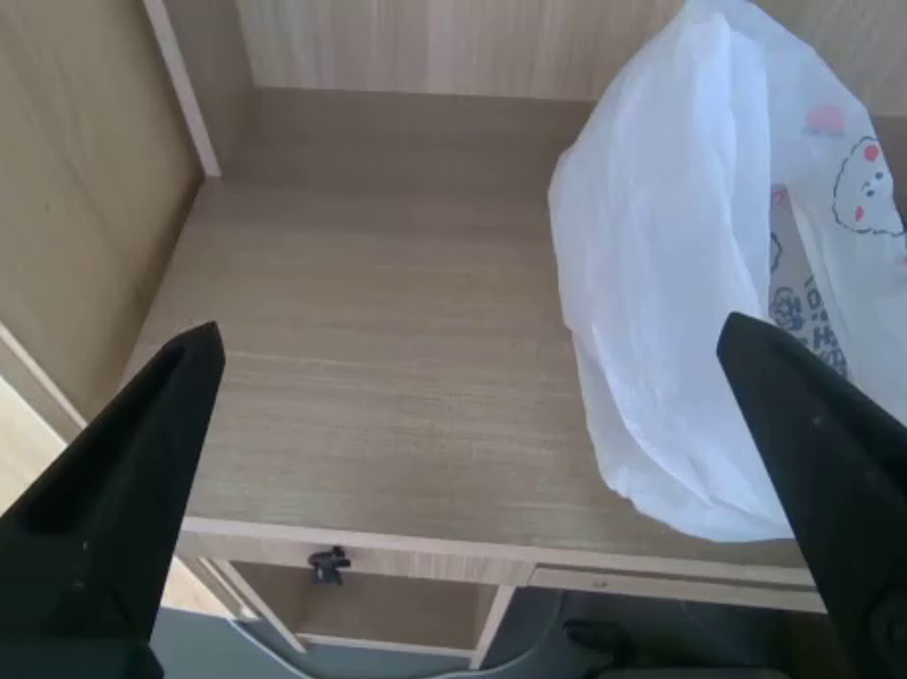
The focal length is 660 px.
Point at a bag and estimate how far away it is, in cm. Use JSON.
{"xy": [721, 208], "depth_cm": 33.9}
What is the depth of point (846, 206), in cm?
46.4
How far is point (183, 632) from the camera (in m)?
1.072
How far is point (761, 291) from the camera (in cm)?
34.0
